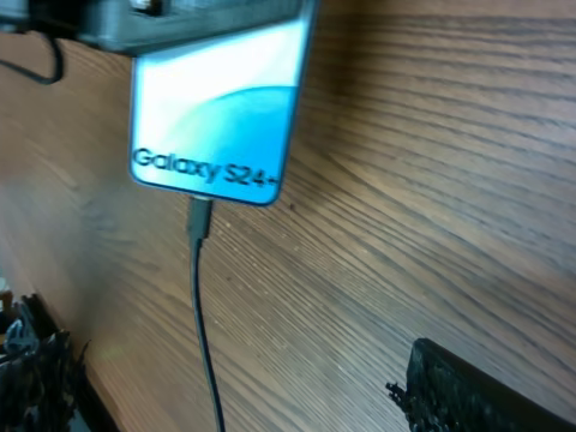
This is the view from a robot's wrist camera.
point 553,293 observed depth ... 7 in.
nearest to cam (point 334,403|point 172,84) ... Point 172,84.
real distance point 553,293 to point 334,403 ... 6 in.
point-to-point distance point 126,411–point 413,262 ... 14 in.
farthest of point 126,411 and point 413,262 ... Point 126,411.
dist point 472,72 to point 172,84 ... 6 in.
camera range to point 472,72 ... 8 in.
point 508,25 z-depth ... 7 in.
